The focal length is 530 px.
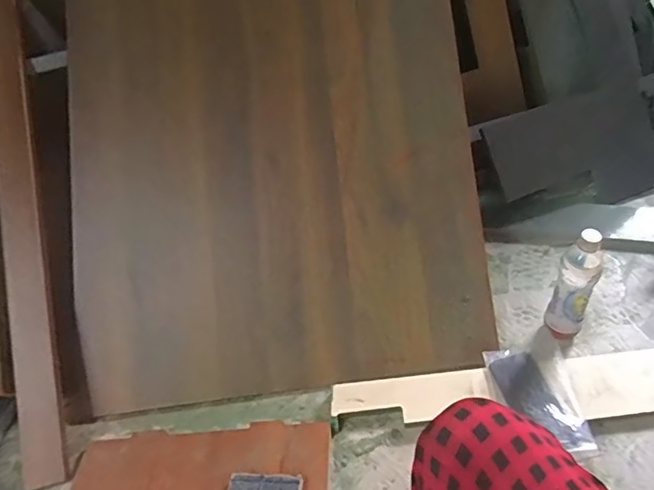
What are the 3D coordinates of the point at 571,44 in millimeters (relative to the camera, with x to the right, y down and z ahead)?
(544, -449, 1092)

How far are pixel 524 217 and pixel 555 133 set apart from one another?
191 millimetres

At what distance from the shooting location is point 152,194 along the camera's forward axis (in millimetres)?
917

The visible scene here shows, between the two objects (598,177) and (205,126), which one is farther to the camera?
(598,177)

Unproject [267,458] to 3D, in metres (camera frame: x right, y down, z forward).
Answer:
(-0.078, 0.302, 0.774)

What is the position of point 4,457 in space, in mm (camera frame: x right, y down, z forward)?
(-459, 311, 872)

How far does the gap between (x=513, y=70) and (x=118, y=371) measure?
3.346 feet

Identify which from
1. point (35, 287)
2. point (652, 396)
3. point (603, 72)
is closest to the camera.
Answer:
point (652, 396)

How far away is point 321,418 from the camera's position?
831 mm

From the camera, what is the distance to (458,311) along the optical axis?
2.785 ft

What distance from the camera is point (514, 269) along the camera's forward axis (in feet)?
3.189

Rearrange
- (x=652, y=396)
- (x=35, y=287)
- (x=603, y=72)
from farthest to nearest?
1. (x=603, y=72)
2. (x=35, y=287)
3. (x=652, y=396)

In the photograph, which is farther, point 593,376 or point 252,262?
point 252,262

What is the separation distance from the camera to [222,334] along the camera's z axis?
0.887 m

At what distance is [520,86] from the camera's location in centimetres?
119.6

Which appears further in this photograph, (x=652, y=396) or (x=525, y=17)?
(x=525, y=17)

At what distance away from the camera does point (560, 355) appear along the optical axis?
803 millimetres

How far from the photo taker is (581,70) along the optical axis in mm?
1082

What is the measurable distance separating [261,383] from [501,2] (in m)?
0.943

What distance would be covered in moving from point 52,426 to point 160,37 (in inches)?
24.92

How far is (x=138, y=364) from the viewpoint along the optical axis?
890mm

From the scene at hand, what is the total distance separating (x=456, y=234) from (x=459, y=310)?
0.126 m

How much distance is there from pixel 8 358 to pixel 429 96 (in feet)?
2.530
